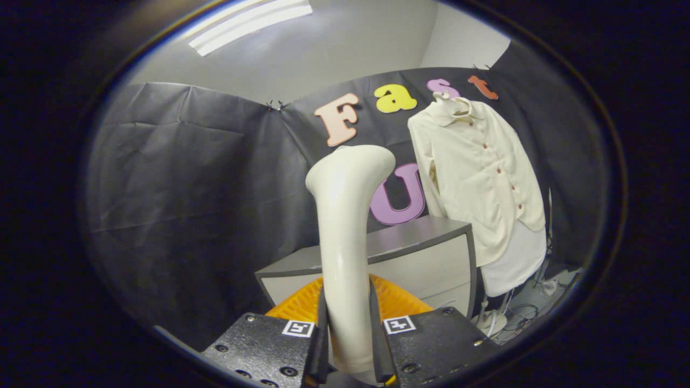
Does the spot at column 362, row 144 fall at a range of less than 200 centimetres from the camera?

Yes

Which sits further from the lens, the spot at column 426, row 103 or the spot at column 491, row 163?

The spot at column 426, row 103, by depth.

What's the depth to the spot at column 212, row 158?

Roughly 48.0 centimetres.

If I'm looking through this camera, how far away is the spot at column 251, row 119?

The spot at column 251, row 119 sits about 69.7 centimetres away.

For this image, is the spot at column 258, row 124 less than 30 centimetres away from the camera?

No

please estimate depth for the spot at column 372, row 115

83.2 centimetres.

The spot at column 251, row 119 and the spot at column 362, row 144: distance?

Straight line: 58.9 centimetres.

